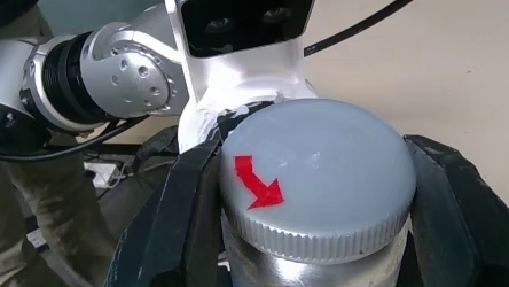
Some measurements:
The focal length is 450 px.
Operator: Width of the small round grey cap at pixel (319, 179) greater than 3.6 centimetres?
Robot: yes
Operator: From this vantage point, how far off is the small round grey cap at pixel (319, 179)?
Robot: approximately 113 millimetres
